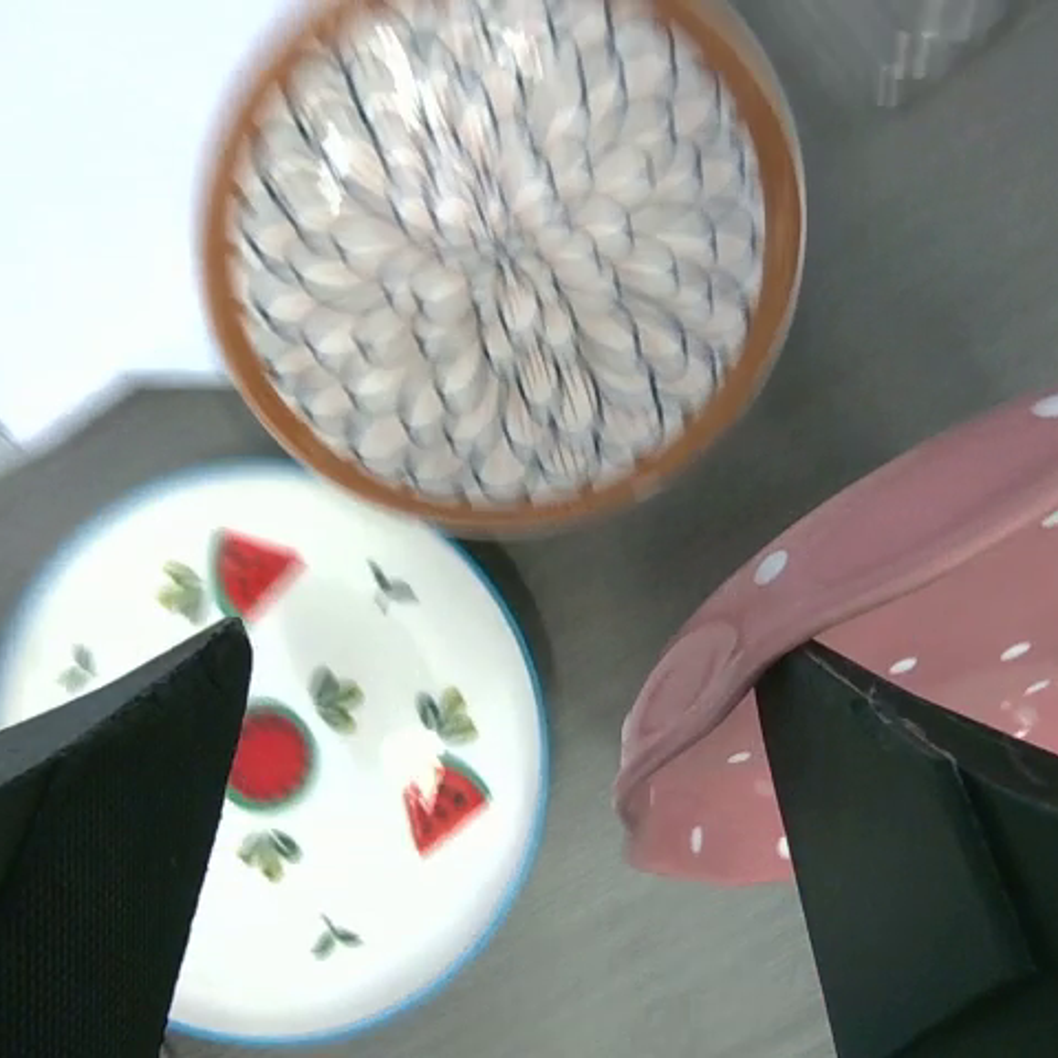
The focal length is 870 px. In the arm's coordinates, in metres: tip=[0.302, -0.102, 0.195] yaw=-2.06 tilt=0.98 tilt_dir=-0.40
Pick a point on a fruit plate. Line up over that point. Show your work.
Fruit plate: pixel (384, 794)
Spot straight below the gripper: (566, 628)
Offset right in the image ~ -0.066 m
Offset up in the image ~ -0.060 m
Image right, in the arm's axes = (cos(yaw), sin(yaw)) = (cos(-2.06), sin(-2.06)) = (-0.470, -0.883)
Image up, in the arm's axes = (-sin(yaw), cos(yaw)) = (0.883, -0.470)
Move = offset right * image right + offset up * image up = -0.066 * (-0.470, -0.883) + (-0.060) * (0.883, -0.470) = (-0.022, 0.086) m
New position = tip + move = (0.302, -0.102) + (-0.022, 0.086) = (0.280, -0.016) m
Distance to move = sqrt((-0.022)**2 + 0.086**2) = 0.089 m
Already lined up (within 0.02 m)? 0.089 >= 0.02, so no
